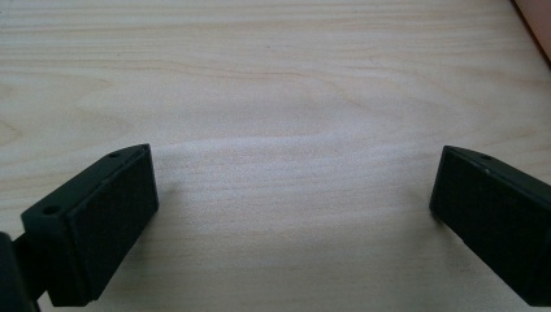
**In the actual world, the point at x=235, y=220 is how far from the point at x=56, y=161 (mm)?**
72 millimetres

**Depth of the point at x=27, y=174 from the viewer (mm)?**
104 millimetres

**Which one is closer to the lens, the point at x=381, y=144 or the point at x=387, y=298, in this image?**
the point at x=387, y=298

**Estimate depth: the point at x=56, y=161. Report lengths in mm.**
106 millimetres

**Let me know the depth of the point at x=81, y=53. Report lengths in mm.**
125 millimetres

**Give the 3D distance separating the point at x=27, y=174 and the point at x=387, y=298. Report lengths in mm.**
135 millimetres

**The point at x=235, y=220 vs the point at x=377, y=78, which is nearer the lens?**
the point at x=235, y=220

